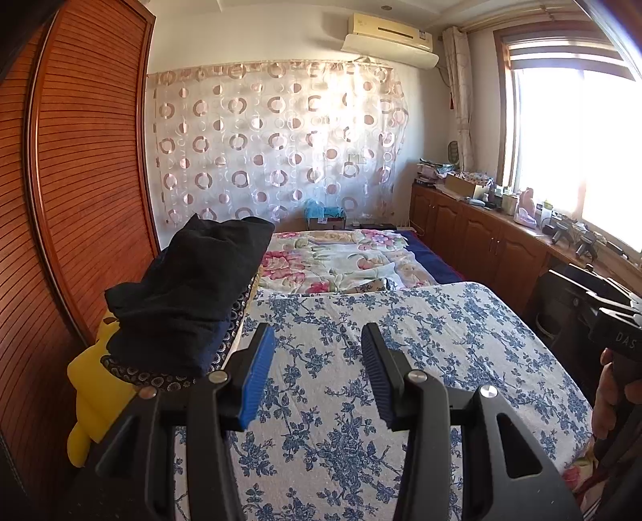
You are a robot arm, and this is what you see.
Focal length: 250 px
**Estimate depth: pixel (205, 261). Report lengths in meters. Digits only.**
0.292

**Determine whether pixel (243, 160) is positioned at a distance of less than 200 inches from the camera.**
Yes.

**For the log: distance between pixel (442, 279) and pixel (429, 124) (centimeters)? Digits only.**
178.3

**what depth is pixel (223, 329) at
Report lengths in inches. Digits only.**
11.0

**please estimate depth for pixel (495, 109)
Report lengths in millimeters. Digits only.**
1322

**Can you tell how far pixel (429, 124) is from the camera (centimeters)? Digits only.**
193.4

